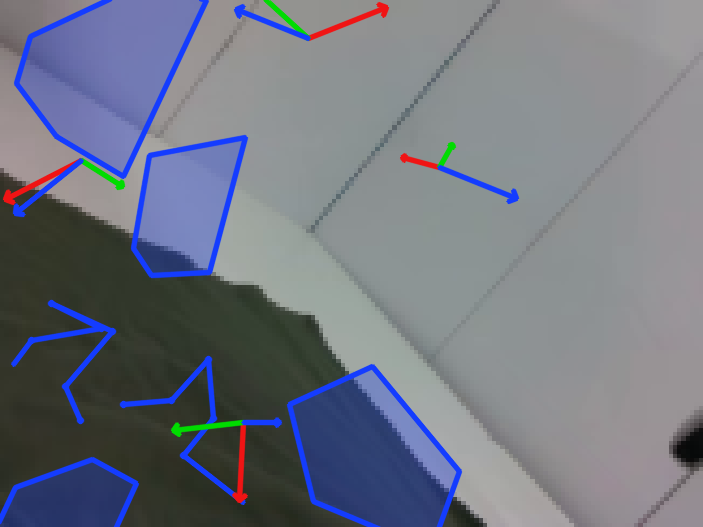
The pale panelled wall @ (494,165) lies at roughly 1.129 m from the camera.
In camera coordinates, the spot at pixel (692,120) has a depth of 0.971 m.
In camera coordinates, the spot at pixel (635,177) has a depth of 0.996 m.
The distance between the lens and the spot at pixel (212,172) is 1.113 m.
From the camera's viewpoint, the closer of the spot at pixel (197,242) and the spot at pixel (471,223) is the spot at pixel (197,242).
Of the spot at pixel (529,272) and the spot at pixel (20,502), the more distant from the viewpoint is the spot at pixel (529,272).
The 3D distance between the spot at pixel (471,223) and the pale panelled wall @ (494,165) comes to 0.106 m.
